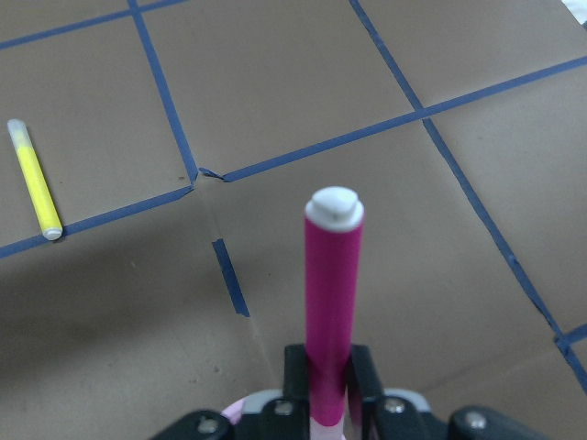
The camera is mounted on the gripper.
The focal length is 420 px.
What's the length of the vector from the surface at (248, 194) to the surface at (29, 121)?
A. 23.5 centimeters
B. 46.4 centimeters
A. 23.5 centimeters
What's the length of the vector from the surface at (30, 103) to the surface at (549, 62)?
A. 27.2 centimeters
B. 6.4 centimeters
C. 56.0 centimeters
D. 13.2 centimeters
C. 56.0 centimeters
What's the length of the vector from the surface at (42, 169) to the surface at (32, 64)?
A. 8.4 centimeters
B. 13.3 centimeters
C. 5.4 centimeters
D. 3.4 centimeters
B. 13.3 centimeters
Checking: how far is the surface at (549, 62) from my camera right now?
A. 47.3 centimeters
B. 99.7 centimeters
A. 47.3 centimeters
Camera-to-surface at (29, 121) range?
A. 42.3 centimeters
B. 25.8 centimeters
A. 42.3 centimeters
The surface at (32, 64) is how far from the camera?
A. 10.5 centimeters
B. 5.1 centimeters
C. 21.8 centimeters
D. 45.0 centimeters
D. 45.0 centimeters
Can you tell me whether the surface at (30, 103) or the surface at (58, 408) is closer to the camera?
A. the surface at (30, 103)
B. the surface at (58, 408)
B. the surface at (58, 408)
